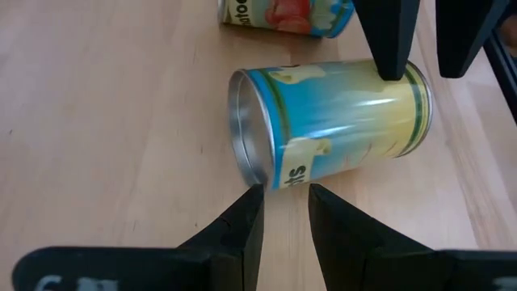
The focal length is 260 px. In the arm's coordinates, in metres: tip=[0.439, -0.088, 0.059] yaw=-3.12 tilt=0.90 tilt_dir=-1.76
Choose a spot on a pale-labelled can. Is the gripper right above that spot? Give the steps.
Pale-labelled can: at (324, 120)
Where the gripper would land: (254, 225)
Gap right in the image: about 0.017 m
Gap up in the image: about 0.033 m
Image right, in the arm's axes = (cos(yaw), sin(yaw)) = (cos(-3.12), sin(-3.12)) = (-1.000, -0.022)
Image up, in the arm's axes = (-sin(yaw), cos(yaw)) = (0.022, -1.000)
Move = gap right * image right + gap up * image up = 0.017 * (-1.000, -0.022) + 0.033 * (0.022, -1.000) = (-0.016, -0.033) m
Goal = tip + move = (0.439, -0.088) + (-0.016, -0.033) = (0.423, -0.121) m
Distance to move = sqrt((-0.016)^2 + (-0.033)^2) = 0.037 m
Lined up (within 0.02 m)? 0.037 >= 0.02, so no
